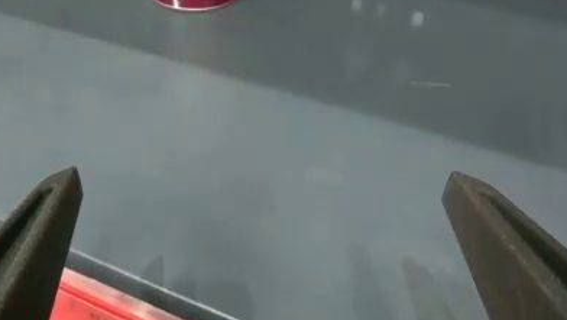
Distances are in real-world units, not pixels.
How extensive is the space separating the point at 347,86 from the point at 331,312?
6.82 inches

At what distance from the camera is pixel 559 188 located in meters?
0.28

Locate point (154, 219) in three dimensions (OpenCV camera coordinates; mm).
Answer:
(-66, 30, 234)

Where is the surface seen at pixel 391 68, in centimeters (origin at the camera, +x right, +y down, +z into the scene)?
(7.5, -6.4, 35.2)

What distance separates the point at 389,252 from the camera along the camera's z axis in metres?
0.23

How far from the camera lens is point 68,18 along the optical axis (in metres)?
0.36

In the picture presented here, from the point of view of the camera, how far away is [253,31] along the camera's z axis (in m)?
0.37

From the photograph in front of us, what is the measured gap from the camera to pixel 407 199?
26.2 cm

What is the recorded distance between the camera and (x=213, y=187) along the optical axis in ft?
0.83

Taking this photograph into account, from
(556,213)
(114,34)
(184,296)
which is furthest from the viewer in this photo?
(114,34)

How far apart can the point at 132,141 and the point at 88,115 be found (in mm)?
38

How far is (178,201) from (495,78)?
245 millimetres

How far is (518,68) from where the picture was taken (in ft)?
1.21

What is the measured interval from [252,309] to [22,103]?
201mm

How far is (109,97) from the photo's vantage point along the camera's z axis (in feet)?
0.98

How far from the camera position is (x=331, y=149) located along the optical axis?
0.935 feet

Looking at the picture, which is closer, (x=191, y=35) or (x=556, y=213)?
(x=556, y=213)

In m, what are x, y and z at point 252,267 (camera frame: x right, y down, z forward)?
(-0.015, 0.051, 0.220)

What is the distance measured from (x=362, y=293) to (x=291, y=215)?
54 millimetres

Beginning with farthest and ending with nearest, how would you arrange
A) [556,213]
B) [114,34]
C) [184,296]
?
[114,34] > [556,213] > [184,296]

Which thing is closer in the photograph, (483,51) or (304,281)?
(304,281)

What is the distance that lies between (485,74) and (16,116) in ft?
1.04

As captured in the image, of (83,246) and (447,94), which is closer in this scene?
(83,246)
